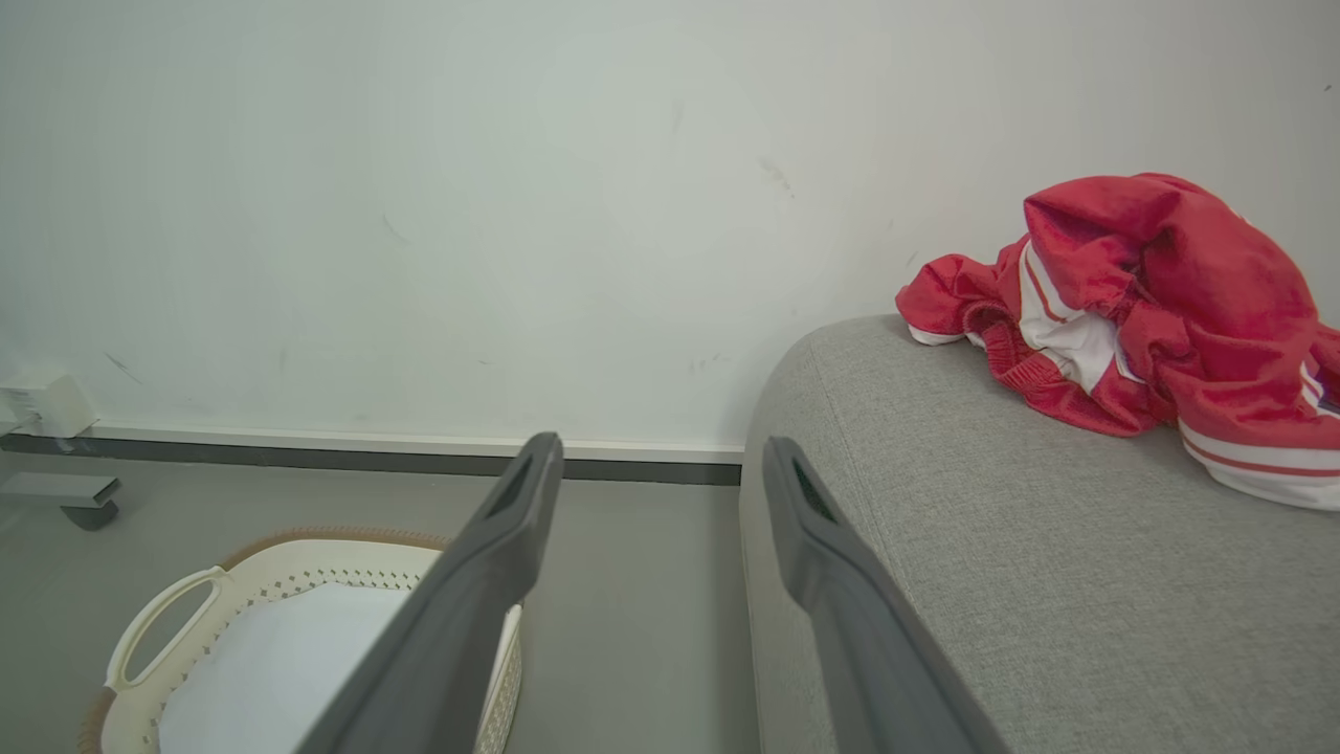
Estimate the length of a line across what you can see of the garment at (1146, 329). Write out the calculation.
Physical span: about 13.3 cm
Opposite edges: (1106, 433), (1202, 188)
Span in pixels = sqrt((1202 - 1106)^2 + (433 - 188)^2) = 263 px
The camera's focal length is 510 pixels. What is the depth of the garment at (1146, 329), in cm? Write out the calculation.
Depth = focal length * physical span / span in pixels = 510 * 13.3 / 263 = 25.8 cm
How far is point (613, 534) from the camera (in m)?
0.69
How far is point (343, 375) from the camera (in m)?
0.69
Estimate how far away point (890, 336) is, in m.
0.42
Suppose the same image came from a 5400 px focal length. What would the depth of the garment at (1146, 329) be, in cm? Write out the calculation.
Depth = focal length * physical span / span in pixels = 5400 * 13.3 / 263 = 273.1 cm
